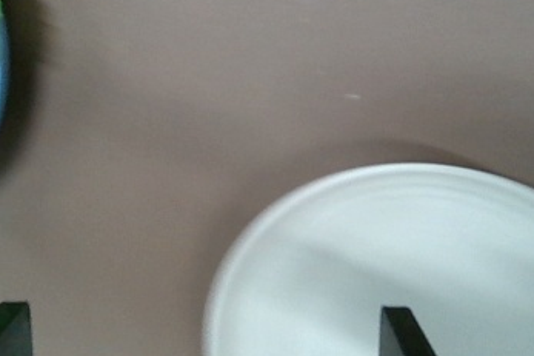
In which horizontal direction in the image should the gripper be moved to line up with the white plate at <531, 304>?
right
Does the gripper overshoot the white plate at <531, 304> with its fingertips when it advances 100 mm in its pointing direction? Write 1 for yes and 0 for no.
1
